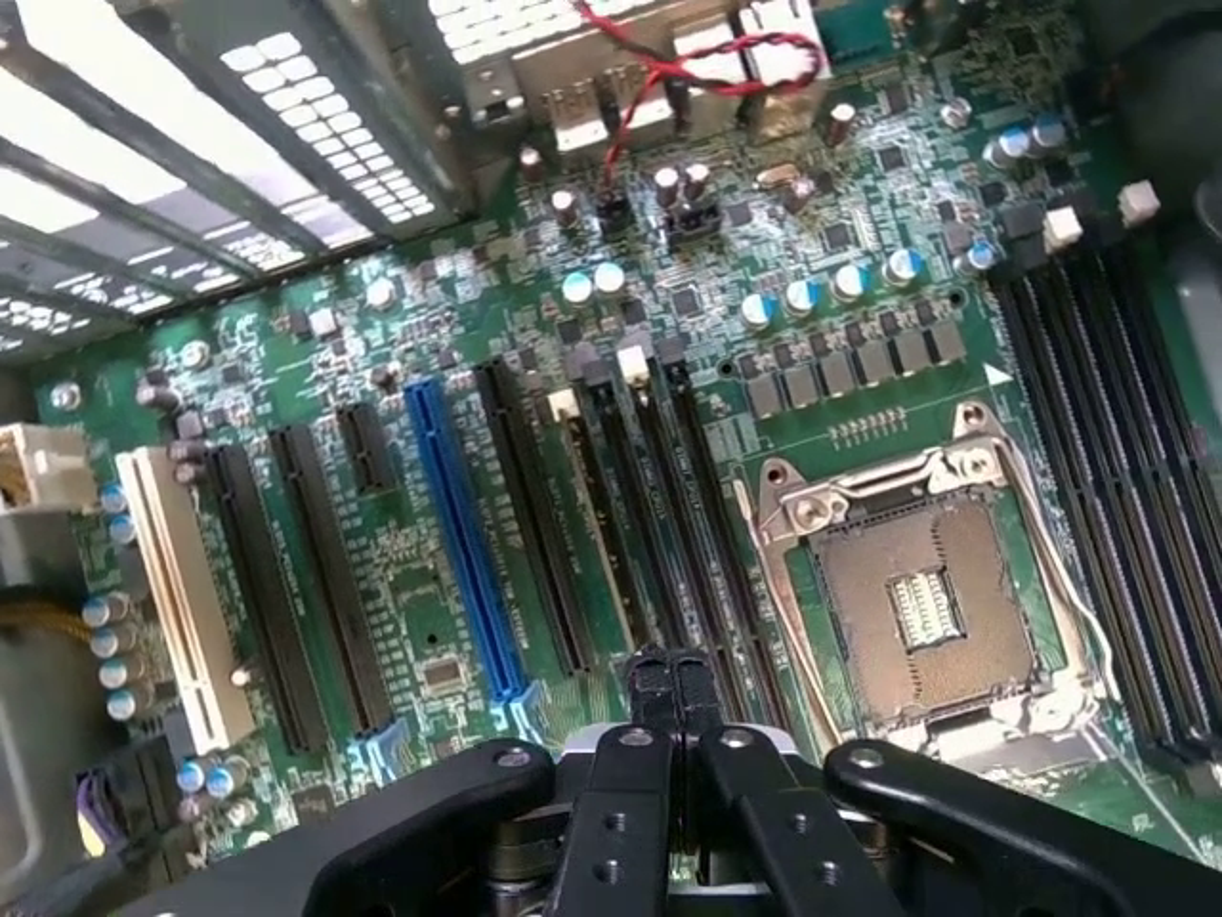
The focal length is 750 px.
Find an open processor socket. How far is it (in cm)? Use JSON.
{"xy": [936, 604], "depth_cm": 20.6}
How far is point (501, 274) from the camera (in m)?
0.216
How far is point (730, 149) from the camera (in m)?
0.212
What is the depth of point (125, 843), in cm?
17.0
